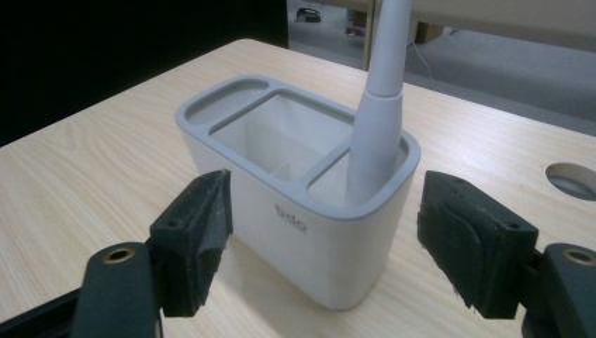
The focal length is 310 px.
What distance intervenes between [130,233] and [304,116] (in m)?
0.187

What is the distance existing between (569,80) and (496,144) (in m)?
1.716

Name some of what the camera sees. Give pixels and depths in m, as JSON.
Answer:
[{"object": "holder", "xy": [281, 182], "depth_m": 0.148}]

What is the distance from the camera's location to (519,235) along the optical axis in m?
0.065

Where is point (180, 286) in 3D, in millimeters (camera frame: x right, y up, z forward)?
(-26, -27, 69)

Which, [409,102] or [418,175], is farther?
[409,102]

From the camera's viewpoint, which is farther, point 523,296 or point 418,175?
point 418,175

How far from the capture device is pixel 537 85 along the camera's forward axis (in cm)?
151.1

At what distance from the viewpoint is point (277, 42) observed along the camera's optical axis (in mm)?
1296

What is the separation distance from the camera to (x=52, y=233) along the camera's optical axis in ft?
0.900

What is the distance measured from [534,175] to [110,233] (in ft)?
1.309

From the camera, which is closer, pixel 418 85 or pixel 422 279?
pixel 422 279

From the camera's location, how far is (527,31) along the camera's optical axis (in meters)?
1.173

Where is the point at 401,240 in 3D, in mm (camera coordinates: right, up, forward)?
(85, -58, 250)

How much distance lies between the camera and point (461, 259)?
0.258ft

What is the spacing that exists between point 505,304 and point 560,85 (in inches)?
76.91

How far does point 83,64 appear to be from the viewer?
0.768 m

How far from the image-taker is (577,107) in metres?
1.367
